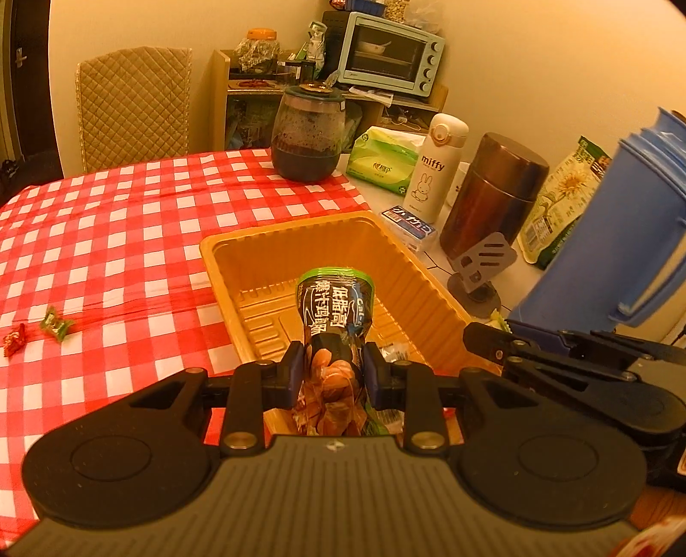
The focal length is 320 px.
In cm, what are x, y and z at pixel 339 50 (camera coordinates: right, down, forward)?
(2.2, -79.5, 95.8)

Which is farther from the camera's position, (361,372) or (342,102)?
(342,102)

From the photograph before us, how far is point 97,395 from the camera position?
217 millimetres

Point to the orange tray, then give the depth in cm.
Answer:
[266,253], 33.5 cm

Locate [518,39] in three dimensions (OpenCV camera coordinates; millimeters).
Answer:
(624, -783, 733)

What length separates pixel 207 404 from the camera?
0.286 ft

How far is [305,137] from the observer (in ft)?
1.60

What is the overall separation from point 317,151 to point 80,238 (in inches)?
15.56

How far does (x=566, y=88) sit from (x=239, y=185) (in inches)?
37.87

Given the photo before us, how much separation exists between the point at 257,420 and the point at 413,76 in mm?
1379

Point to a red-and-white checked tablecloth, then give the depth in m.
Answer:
[128, 240], 0.367 m

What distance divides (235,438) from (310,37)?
144.8cm

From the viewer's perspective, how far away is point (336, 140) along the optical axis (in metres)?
0.51

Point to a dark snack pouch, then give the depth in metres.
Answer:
(334,317), 0.161 metres

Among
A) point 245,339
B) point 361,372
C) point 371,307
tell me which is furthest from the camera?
point 245,339

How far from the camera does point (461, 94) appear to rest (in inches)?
41.98

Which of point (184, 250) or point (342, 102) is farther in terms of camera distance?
point (342, 102)

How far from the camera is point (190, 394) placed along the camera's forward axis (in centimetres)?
7.8

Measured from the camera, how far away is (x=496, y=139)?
37.1 cm

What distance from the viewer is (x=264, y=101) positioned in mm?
1226
